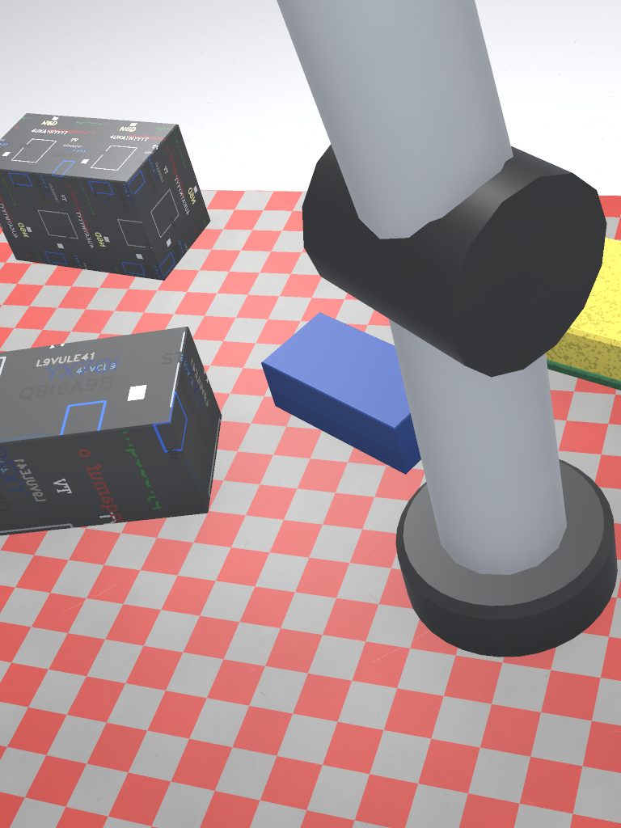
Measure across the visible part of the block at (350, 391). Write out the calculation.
Actual span ≈ 5.5 cm
Edge pixels: (329, 433), (379, 339)
Span in the image = √((379 − 329)² + (433 − 339)²) = 106 px
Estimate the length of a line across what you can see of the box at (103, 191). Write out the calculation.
Actual span ≈ 9.5 cm
Edge pixels: (98, 271), (109, 119)
Span in the image = √((109 − 98)² + (271 − 119)²) = 152 px
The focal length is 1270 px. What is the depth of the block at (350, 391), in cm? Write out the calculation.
Depth = focal length × actual span / span in the image = 1270 × 5.5 / 106 = 65.9 cm
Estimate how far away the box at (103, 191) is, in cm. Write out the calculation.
Depth = focal length × actual span / span in the image = 1270 × 9.5 / 152 = 79.4 cm
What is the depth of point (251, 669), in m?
0.57
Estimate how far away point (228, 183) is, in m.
2.04
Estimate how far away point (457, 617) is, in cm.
52.8
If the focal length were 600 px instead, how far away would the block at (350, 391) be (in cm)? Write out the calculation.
Depth = focal length × actual span / span in the image = 600 × 5.5 / 106 = 31.1 cm
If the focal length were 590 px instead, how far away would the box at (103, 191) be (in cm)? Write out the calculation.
Depth = focal length × actual span / span in the image = 590 × 9.5 / 152 = 36.9 cm
